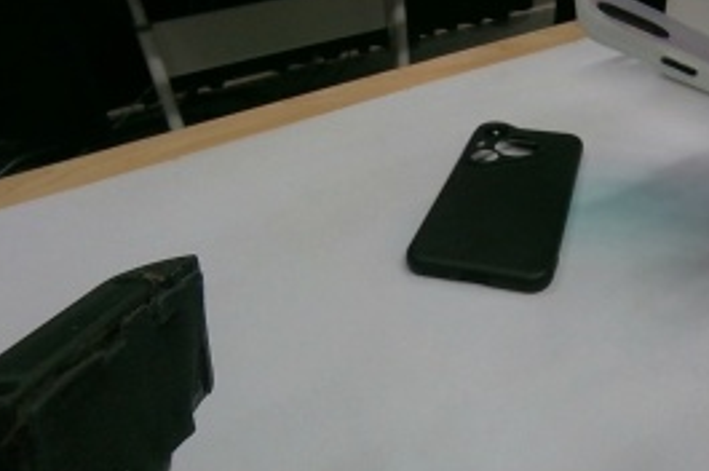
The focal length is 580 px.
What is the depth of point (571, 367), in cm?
25.2
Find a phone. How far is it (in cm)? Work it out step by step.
Pixel: (490, 228)
Opposite edges: (442, 193), (565, 219)
Apparent size = √((565 − 442)² + (219 − 193)²) = 126 px
Physical size ≈ 7.4 cm
Distance from the camera = focal length × physical size ÷ apparent size = 580 × 7.4 ÷ 126 = 34.1 cm
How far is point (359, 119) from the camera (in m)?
0.46
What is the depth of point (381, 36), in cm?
231.7
